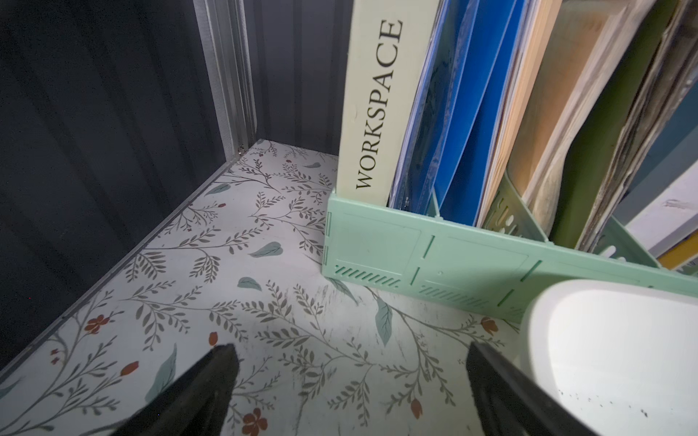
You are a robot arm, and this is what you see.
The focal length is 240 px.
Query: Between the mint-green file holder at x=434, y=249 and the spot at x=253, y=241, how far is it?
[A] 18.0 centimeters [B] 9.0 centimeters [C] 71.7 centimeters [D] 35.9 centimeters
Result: A
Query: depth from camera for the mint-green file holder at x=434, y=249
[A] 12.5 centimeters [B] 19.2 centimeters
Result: B
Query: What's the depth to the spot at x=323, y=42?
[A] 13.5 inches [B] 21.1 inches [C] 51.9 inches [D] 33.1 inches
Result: A
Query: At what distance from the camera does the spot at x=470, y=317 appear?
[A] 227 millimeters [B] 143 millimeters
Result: A
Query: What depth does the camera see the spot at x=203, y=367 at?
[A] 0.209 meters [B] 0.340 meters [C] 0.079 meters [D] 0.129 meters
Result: C
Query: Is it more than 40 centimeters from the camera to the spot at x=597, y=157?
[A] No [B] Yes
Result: A
